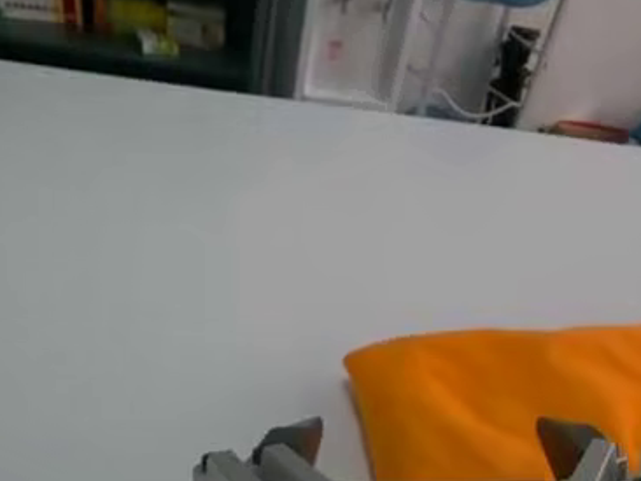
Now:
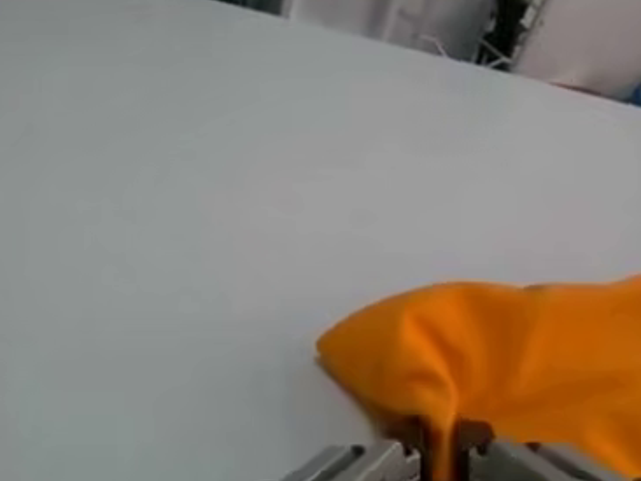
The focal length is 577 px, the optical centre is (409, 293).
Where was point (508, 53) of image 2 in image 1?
[516, 96]
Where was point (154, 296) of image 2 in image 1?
[207, 376]
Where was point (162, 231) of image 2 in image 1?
[208, 315]
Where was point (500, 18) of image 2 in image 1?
[504, 64]
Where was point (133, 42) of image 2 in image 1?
[171, 142]
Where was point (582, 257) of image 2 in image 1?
[594, 303]
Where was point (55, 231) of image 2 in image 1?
[118, 324]
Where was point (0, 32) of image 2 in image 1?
[59, 147]
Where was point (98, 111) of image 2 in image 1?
[146, 209]
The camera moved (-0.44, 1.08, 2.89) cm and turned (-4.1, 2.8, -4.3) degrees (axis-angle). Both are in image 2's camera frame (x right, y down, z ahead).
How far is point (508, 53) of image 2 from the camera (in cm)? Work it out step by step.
In image 1: (516, 96)
Lens distortion: small
Corrected for the turn = (516, 96) rotated by (4.1, -2.8, 4.3) degrees = (506, 58)
Disparity in y = 58 − 53 = 5 px, too small to triangulate
Depth by eye ≈ 180.7 cm
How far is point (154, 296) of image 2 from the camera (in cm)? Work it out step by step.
In image 1: (207, 376)
Lens distortion: small
Corrected for the turn = (207, 376) rotated by (4.1, -2.8, 4.3) degrees = (172, 319)
Disparity in y = 319 − 296 = 23 px
Pixels from centre = 319 − 293 = 26 px
Depth = (focal length × move down − pixels from centre × move ahead) ÷ disparity = (577 × 1.08 − 26 × 2.89) ÷ 23 = (623.16 − 75.14) ÷ 23 = 548.02 ÷ 23 = 23.8 cm
